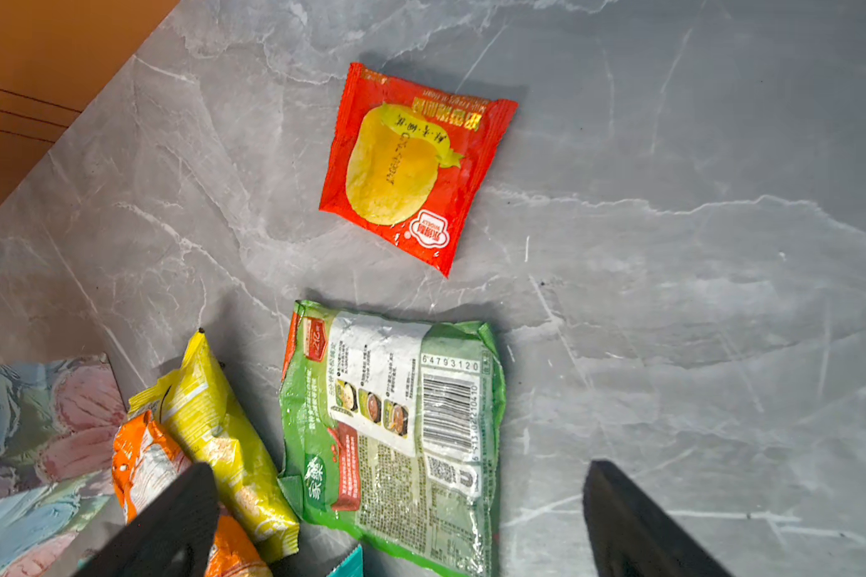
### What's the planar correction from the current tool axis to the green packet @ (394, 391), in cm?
Left: 0.4 centimetres / down: 7.3 centimetres.

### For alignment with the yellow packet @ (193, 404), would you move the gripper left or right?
Left.

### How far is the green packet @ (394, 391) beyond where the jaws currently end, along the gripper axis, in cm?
10.2 centimetres.

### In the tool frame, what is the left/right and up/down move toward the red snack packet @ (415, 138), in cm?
Right: 0.6 centimetres / up: 3.6 centimetres.

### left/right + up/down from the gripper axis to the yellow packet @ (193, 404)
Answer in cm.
Left: 13.4 centimetres / down: 11.7 centimetres.

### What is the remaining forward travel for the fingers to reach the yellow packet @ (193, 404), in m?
0.135 metres.

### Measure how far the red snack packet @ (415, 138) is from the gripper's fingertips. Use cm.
16.3 centimetres.

